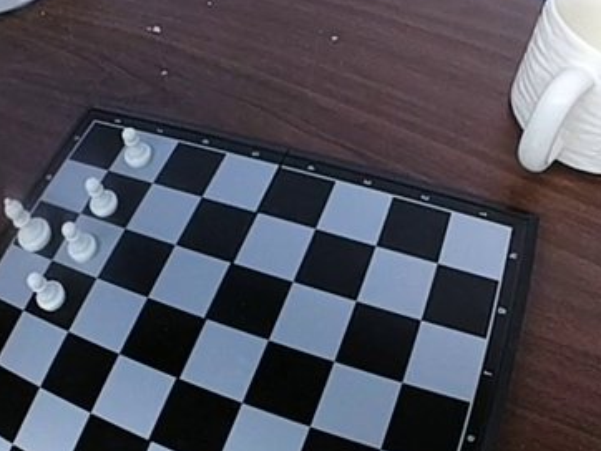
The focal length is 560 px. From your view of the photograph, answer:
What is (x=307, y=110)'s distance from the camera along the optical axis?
0.353 m

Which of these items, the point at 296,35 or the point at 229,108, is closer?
the point at 229,108

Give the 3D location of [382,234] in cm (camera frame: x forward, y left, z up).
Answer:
(28.2, -4.1, -0.5)

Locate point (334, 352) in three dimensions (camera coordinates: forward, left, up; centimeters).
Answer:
(25.0, -1.5, -5.7)

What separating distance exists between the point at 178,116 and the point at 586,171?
0.259m

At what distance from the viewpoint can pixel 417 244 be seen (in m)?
0.277

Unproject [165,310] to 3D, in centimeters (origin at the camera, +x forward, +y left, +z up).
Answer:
(26.7, 6.6, -4.1)

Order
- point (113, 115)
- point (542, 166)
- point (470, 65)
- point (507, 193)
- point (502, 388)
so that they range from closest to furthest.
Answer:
point (502, 388)
point (542, 166)
point (507, 193)
point (113, 115)
point (470, 65)

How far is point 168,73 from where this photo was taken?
383mm

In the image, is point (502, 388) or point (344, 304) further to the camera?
point (344, 304)

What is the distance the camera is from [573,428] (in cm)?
23.5

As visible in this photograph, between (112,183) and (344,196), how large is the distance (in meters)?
0.133

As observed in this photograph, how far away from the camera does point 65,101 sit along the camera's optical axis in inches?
14.85

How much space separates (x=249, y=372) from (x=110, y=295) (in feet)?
0.272

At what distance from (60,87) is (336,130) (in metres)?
0.210

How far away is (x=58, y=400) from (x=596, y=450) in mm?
258

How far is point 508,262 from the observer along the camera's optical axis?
0.268 metres

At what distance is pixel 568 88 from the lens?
253 mm

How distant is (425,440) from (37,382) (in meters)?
0.185

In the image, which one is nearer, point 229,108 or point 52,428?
point 52,428

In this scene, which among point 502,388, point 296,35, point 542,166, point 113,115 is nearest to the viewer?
point 502,388

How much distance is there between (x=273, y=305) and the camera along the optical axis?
0.265 metres

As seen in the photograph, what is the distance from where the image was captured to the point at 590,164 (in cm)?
30.2
